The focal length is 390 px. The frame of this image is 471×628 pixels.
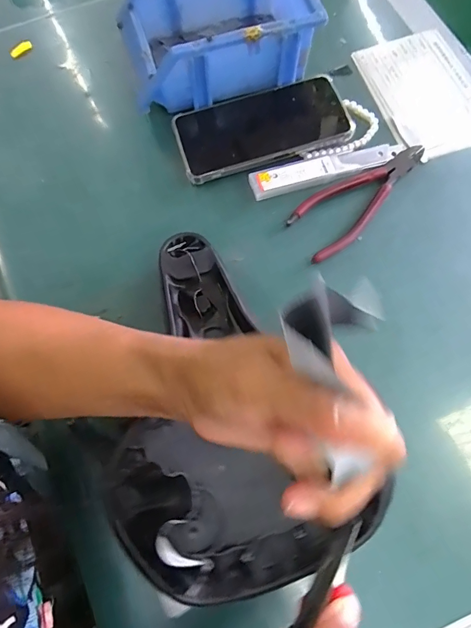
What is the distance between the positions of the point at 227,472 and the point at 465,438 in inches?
7.85

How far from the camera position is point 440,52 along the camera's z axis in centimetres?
41.8

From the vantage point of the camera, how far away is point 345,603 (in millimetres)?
225

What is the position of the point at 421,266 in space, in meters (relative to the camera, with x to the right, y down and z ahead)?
(0.173, -0.045, 0.364)

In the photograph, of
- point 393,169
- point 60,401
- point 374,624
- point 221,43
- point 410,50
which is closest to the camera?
point 60,401

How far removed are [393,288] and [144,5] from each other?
371mm

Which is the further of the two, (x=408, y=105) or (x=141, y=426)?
(x=408, y=105)

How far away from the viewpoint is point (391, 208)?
370mm

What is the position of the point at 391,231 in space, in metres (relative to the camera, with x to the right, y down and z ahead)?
(0.147, -0.079, 0.368)

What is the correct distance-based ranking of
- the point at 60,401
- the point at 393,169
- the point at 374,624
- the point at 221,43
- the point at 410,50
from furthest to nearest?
the point at 410,50 → the point at 393,169 → the point at 221,43 → the point at 374,624 → the point at 60,401

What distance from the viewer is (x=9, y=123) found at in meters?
0.396

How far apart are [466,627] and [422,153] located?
388mm

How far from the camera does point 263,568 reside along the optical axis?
0.259 m

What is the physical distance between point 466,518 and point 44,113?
0.522 meters

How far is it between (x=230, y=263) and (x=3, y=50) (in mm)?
359

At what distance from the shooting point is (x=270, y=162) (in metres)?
0.365

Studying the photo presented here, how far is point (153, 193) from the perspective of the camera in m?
0.371

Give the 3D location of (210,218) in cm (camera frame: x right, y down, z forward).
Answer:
(-2.4, -9.1, 37.0)

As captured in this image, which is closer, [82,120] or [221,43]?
[221,43]

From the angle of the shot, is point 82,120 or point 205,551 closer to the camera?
point 205,551

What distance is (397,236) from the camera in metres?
0.368

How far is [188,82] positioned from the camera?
362 mm

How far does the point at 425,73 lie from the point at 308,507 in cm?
45.4
